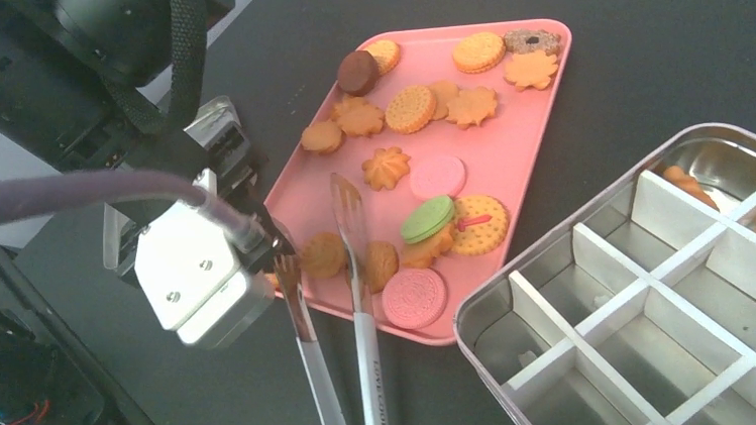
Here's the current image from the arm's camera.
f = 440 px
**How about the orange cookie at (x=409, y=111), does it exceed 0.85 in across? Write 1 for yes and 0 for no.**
1

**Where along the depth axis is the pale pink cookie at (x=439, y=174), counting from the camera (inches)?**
13 in

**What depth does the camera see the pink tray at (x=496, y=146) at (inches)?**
14 in

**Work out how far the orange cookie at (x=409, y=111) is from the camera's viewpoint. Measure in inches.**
15 in

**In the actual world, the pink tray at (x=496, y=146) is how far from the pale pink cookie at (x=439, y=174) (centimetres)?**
5 cm

